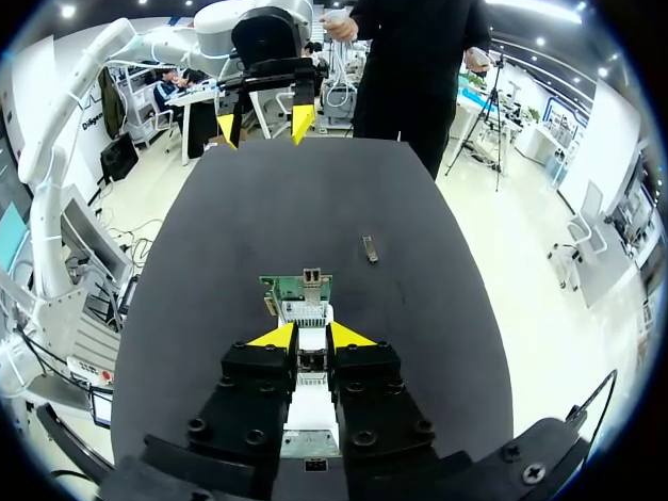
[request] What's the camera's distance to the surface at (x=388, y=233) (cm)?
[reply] The surface at (x=388, y=233) appears at a camera distance of 41.9 centimetres.
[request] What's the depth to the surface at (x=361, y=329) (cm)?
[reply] From the lens, the surface at (x=361, y=329) is about 31.0 centimetres away.
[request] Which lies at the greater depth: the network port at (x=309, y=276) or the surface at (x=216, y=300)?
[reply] For the network port at (x=309, y=276) versus the surface at (x=216, y=300), the deeper object is the surface at (x=216, y=300).
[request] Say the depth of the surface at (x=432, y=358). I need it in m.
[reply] The surface at (x=432, y=358) sits 0.282 metres from the camera.
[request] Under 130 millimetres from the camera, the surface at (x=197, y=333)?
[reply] no
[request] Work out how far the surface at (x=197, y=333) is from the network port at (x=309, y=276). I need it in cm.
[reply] Measured point to point, the surface at (x=197, y=333) and the network port at (x=309, y=276) are 23.8 centimetres apart.
